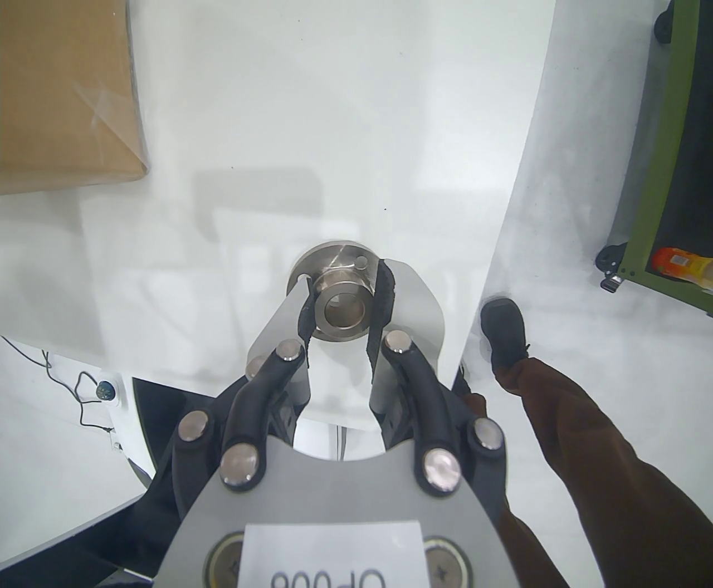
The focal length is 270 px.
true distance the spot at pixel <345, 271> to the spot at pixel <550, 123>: 76.3 cm
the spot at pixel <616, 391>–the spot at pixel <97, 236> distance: 124.8 cm
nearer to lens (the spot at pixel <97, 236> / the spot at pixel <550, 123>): the spot at pixel <97, 236>
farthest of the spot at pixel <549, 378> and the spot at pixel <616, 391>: the spot at pixel <616, 391>
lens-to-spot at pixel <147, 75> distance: 13.3 cm
